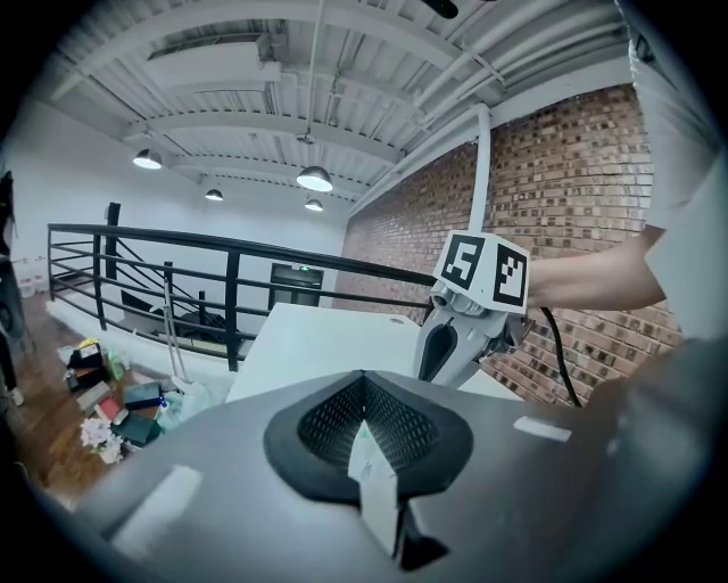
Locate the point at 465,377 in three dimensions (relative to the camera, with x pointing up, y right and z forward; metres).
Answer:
(-0.091, 0.104, 0.150)

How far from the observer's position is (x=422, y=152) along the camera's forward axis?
5.895 feet

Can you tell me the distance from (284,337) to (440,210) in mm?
1808

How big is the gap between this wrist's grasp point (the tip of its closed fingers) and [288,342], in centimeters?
35.9

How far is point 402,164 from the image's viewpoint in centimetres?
223.9

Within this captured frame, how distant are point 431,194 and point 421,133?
1173 mm

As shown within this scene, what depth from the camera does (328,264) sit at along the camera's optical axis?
3.342 ft

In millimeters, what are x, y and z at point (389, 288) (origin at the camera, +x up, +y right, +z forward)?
(-1, 362, 2437)

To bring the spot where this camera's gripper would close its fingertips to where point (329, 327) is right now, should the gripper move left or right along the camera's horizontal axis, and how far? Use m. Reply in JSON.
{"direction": "left", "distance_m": 0.122}

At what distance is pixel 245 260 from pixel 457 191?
626.0 cm

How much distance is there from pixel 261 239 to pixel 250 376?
6114mm

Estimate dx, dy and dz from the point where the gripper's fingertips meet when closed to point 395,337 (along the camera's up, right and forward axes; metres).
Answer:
(-0.114, 0.097, 0.457)

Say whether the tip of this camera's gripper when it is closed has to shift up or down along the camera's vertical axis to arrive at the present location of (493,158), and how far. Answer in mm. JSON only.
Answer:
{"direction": "up", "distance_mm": 1094}

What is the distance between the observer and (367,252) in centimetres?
358.1

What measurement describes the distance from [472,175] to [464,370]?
5.630ft

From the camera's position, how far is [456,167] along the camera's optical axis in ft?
4.521

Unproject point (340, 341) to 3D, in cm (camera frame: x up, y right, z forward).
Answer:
(-14.9, -6.7, 47.2)

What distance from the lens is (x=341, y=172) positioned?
12.567 feet

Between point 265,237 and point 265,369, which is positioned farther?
point 265,237

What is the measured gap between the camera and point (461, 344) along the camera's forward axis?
0.155 metres

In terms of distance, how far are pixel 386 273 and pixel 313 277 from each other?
5927 mm

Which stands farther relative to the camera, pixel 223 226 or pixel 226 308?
pixel 223 226

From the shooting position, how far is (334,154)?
3.051 metres

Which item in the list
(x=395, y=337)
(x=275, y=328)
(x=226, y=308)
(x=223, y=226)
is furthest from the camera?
(x=223, y=226)

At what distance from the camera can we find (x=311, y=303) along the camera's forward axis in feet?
21.497

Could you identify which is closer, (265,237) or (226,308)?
(226,308)

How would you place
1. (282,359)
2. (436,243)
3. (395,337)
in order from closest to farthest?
1. (282,359)
2. (395,337)
3. (436,243)
